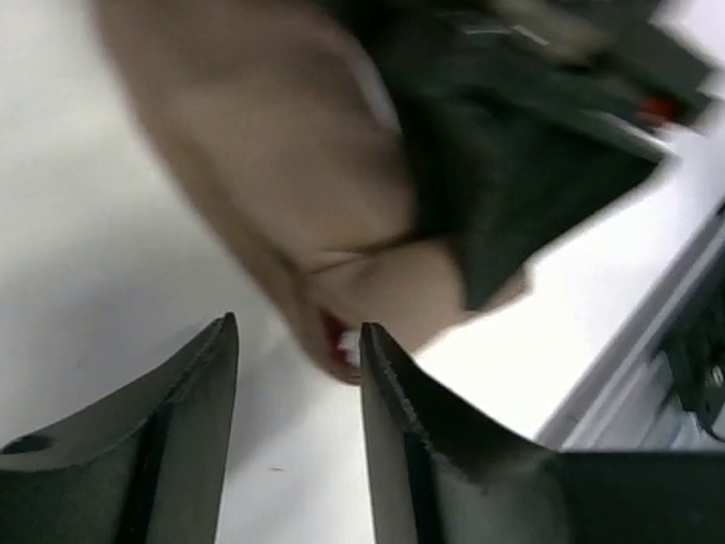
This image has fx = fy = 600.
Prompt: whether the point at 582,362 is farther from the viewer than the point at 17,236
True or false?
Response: True.

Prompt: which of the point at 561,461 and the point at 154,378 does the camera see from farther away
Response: Of the point at 561,461 and the point at 154,378, the camera is farther from the point at 154,378.

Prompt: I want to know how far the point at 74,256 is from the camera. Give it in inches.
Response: The point at 74,256 sits 6.0 in from the camera.

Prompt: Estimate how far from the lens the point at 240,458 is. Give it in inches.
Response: The distance from the camera to the point at 240,458 is 7.2 in.

